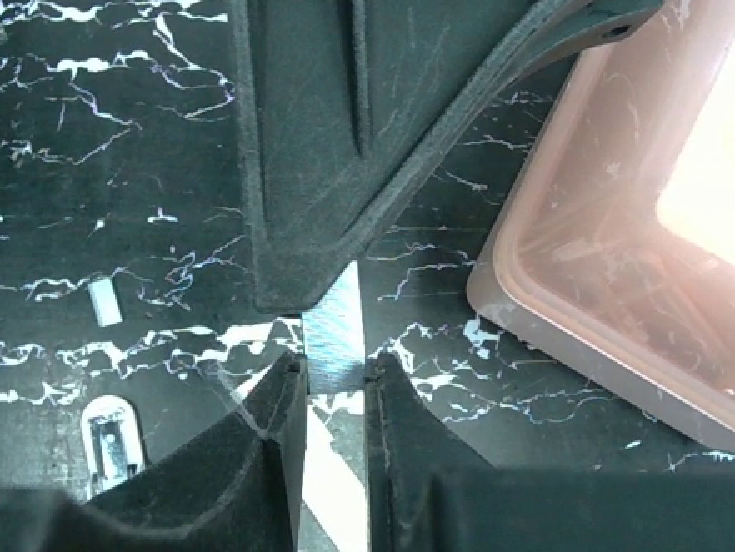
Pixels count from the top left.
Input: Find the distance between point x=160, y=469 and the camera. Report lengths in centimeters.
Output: 8.6 cm
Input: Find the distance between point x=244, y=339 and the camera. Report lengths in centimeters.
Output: 41.1 cm
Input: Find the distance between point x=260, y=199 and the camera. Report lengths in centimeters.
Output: 13.7 cm
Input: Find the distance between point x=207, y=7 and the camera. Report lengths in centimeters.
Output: 44.6 cm
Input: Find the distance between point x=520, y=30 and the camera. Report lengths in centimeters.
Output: 13.5 cm
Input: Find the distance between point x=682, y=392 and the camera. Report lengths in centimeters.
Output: 32.5 cm
